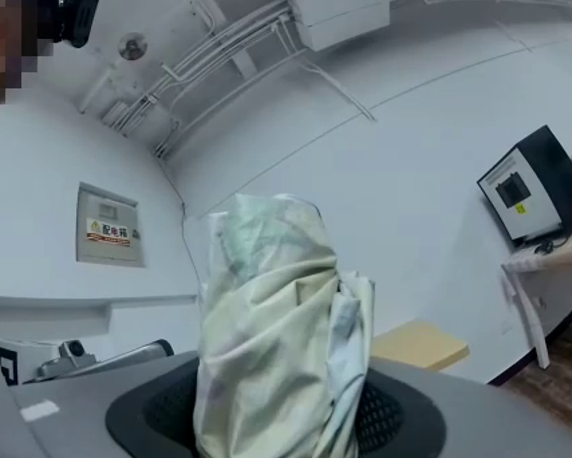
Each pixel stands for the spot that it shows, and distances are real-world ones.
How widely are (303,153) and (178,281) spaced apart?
132.7 cm

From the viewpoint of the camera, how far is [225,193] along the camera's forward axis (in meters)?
1.67

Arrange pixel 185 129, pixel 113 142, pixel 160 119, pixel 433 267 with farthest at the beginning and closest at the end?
pixel 185 129 → pixel 160 119 → pixel 113 142 → pixel 433 267

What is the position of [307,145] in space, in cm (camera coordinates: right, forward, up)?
(16.9, 153.7, 65.0)

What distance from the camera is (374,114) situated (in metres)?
1.42

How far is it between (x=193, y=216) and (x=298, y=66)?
5.957ft

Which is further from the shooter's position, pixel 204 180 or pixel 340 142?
pixel 204 180

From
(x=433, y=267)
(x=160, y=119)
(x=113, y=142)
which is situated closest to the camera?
(x=433, y=267)

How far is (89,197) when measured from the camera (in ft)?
3.19

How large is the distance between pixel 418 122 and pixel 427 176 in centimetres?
45.2

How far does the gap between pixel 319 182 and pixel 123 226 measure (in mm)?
1386

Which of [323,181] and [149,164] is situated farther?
[149,164]

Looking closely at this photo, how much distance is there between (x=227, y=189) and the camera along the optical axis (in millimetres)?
1682

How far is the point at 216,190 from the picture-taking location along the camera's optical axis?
171.7cm

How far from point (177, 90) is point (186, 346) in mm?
2130

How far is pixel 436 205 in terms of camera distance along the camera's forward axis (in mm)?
1134

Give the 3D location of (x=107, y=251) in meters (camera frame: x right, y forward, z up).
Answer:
(-1.050, 0.941, -0.103)

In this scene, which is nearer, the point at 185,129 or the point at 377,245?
the point at 377,245

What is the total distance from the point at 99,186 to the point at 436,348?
6.516ft

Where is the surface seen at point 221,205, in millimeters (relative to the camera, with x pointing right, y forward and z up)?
(-537, 1653, 204)

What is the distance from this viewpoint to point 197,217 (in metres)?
1.71

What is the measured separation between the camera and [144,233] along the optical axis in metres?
1.23

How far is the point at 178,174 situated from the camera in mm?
1934
